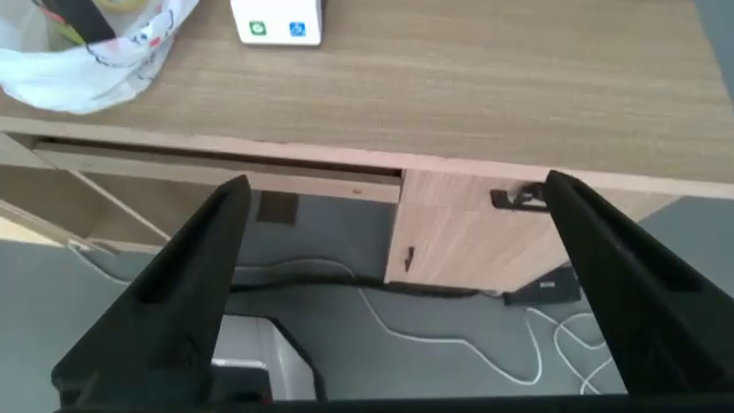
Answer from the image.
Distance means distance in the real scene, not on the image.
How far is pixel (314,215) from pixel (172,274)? 1034 mm
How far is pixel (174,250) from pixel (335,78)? 363 mm
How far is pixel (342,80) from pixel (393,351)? 757 mm
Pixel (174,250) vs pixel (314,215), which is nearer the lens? pixel (174,250)
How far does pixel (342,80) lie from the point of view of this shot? 416 mm
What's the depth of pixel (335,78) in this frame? 417 mm
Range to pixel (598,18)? 474 mm
